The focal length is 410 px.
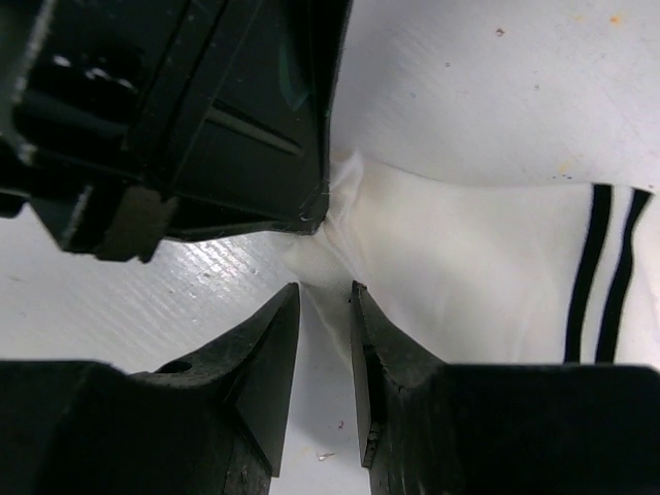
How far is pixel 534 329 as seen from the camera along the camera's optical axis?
161 millimetres

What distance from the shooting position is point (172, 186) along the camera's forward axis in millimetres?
64

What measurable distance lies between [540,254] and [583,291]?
0.075 ft

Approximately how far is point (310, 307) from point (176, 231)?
3.68 inches

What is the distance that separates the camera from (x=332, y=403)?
0.164 m

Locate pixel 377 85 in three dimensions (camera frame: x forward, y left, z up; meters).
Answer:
(0.154, -0.015, 0.061)

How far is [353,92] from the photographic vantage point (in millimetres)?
154

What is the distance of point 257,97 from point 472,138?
0.325ft

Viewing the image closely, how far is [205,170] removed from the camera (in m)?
0.082

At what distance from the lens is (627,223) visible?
0.157 meters

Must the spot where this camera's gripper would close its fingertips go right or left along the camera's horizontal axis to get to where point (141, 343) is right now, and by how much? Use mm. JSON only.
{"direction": "left", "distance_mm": 74}

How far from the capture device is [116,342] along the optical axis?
0.162 meters

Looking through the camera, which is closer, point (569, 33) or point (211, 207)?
point (211, 207)

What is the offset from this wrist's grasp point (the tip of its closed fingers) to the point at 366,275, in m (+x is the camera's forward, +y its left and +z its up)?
(0.010, -0.016, 0.007)

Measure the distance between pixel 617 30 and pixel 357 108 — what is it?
0.102 meters

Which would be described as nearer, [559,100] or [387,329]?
[387,329]

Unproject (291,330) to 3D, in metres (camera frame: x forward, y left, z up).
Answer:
(0.130, 0.015, -0.027)

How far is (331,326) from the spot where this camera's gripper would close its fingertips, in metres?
0.018

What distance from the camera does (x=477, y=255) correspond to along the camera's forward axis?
0.159 metres

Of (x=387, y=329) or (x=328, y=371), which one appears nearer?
(x=387, y=329)

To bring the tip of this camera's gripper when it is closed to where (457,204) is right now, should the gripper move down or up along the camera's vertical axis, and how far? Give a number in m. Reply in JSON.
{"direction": "up", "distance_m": 0.034}

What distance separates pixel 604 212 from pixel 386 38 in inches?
4.26

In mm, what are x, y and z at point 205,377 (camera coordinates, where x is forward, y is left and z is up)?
(68, 22, -22)

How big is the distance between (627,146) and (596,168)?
0.047 feet

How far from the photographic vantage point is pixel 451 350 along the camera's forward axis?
0.161 meters
